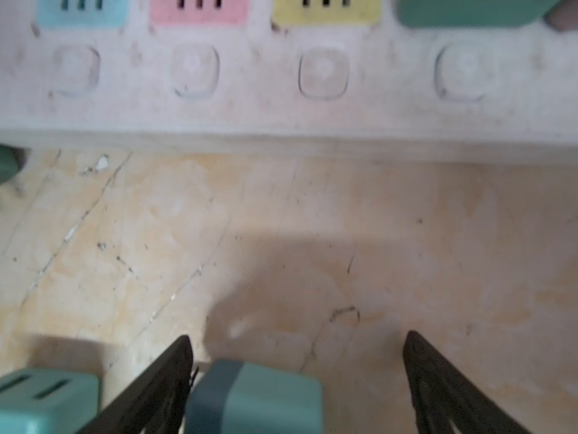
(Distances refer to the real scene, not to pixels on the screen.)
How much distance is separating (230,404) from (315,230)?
6.4 cm

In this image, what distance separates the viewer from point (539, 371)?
9.4cm

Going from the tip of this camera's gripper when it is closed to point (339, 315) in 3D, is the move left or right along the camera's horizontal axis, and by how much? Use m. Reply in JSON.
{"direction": "right", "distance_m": 0.020}

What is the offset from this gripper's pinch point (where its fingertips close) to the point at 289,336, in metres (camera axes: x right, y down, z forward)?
(-0.001, -0.001, 0.009)

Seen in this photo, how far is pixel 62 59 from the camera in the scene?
84 mm

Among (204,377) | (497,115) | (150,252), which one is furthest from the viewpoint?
(150,252)

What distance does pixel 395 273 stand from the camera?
100 mm

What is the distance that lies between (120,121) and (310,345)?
106 millimetres

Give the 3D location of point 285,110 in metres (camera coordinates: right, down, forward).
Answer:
(-0.001, -0.032, 0.077)

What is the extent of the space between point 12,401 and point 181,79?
0.13 m

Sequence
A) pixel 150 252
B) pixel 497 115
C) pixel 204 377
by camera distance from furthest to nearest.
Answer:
pixel 150 252, pixel 204 377, pixel 497 115

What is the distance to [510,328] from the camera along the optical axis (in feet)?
0.31

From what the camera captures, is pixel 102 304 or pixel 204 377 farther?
pixel 102 304

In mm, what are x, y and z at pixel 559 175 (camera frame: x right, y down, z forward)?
(109, -16, 94)

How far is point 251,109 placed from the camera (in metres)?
0.08

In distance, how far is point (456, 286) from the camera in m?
0.10

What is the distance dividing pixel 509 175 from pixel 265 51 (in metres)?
0.10

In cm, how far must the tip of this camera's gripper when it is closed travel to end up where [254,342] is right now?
1.9

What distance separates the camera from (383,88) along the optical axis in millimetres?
73

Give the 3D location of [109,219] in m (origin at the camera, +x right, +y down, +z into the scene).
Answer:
(-0.083, 0.001, 0.114)

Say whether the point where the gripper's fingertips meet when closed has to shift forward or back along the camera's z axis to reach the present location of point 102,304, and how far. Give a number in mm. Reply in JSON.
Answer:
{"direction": "forward", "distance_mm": 18}

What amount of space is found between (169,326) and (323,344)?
6.8 centimetres

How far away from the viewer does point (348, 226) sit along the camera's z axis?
0.337 feet

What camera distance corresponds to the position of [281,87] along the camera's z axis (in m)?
0.08

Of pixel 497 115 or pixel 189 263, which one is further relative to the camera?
pixel 189 263
